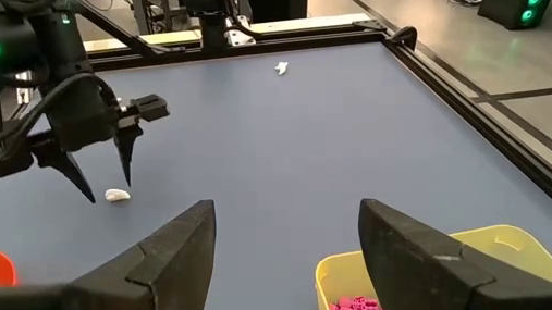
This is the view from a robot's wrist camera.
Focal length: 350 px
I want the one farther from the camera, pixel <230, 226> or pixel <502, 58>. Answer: pixel <502, 58>
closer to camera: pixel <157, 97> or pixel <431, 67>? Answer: pixel <157, 97>
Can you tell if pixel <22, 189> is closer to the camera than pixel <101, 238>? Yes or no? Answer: no
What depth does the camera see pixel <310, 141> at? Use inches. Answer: 20.3 in
